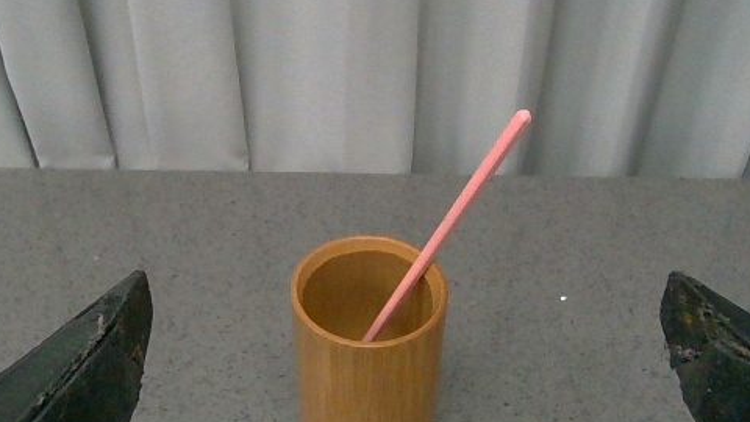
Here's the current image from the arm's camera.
How far is it, along the gripper's heading, from the fingertips to the chopstick at (447,225)?
A. 26.5 cm
B. 12.1 cm
C. 17.9 cm
D. 8.1 cm
-> C.
how far forward must the claw go to be level with the holder at (371,391)
A. 12.7 cm
B. 6.5 cm
-> A.
Test item: indicate whether the chopstick at (447,225) is located left or right of the gripper.
A. right
B. left
-> A.
